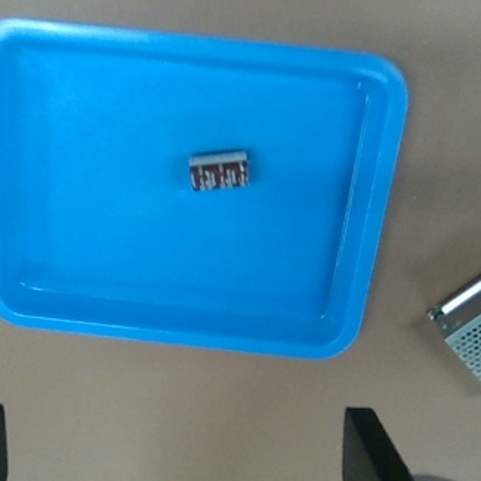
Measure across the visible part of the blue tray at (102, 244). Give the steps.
Actual size ≈ 26.1 cm
Edge pixels: (162, 341), (194, 36)
Apparent size = √((194 − 162)² + (341 − 36)²) = 307 px
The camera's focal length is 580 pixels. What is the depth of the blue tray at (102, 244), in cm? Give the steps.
Depth = focal length × actual size / apparent size = 580 × 26.1 / 307 = 49.3 cm
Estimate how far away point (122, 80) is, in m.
0.464
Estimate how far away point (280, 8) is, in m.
0.443
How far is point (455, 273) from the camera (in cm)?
51.3
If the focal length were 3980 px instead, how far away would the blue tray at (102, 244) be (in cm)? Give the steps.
Depth = focal length × actual size / apparent size = 3980 × 26.1 / 307 = 338.4 cm
